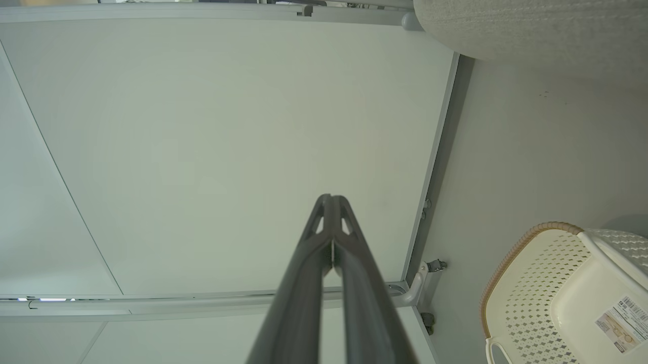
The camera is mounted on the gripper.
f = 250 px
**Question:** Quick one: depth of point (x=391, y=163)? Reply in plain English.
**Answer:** I'd say 80.1 centimetres.

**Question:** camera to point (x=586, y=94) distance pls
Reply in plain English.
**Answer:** About 40.8 centimetres from the camera.

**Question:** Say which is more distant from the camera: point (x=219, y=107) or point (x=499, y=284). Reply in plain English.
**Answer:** Point (x=219, y=107) is farther.

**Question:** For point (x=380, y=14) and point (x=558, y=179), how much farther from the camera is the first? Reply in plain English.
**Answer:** It's 14.6 centimetres farther away.

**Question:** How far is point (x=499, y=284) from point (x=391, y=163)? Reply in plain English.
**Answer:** roughly 44.7 centimetres

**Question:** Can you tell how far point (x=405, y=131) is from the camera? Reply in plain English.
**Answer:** Around 75.5 centimetres.

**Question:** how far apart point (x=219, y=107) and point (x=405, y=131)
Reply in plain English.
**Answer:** 54.3 centimetres

